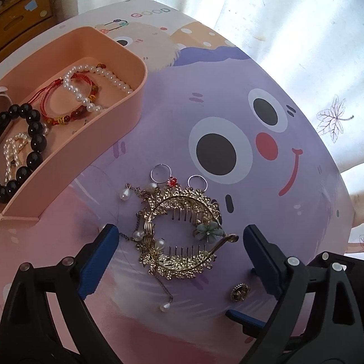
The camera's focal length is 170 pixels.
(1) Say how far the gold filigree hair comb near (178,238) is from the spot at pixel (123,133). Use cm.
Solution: 10 centimetres
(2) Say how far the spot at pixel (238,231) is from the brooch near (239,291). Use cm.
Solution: 6 centimetres
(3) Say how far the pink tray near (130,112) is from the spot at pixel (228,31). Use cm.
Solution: 25 centimetres
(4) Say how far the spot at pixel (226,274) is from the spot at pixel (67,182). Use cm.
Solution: 15 centimetres
